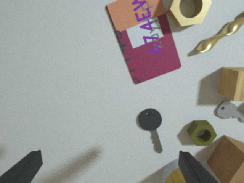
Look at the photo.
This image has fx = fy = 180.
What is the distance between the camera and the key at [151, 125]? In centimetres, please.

The depth is 20.4 cm.

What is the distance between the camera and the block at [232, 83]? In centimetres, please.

The depth is 16.9 cm.

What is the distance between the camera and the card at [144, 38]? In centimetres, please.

The depth is 18.0 cm.

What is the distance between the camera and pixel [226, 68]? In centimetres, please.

The depth is 17.9 cm.

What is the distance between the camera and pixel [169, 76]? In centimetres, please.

The depth is 19.1 cm.

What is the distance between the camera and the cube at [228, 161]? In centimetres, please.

The depth is 18.9 cm.

